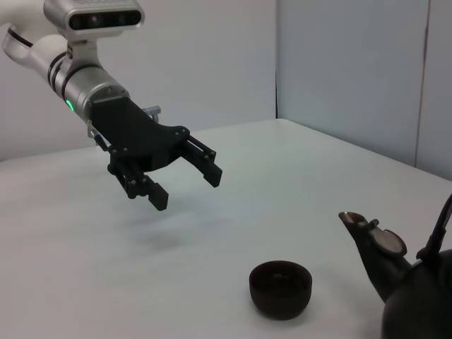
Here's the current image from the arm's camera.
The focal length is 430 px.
Operator: Could a parallel gripper set to 9 centimetres close around the teacup?
Robot: yes
